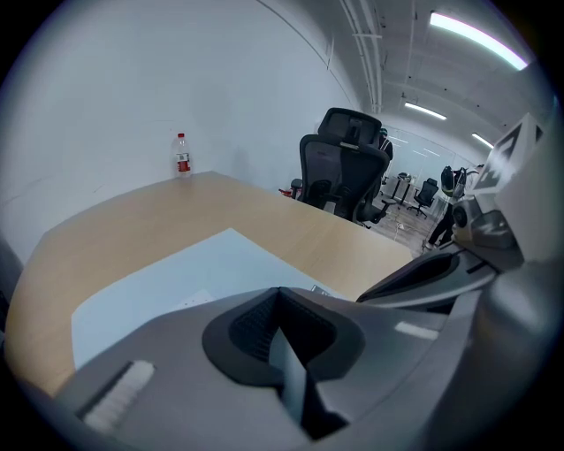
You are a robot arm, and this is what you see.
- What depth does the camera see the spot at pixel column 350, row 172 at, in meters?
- 0.744 metres
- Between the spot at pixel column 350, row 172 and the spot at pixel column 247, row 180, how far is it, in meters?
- 0.772 metres
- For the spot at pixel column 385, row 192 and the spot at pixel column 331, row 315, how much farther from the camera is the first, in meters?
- 4.053 metres
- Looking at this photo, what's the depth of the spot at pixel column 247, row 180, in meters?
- 1.040 metres
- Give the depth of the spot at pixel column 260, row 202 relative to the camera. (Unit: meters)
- 0.427 metres
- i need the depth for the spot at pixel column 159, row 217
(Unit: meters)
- 0.287 metres
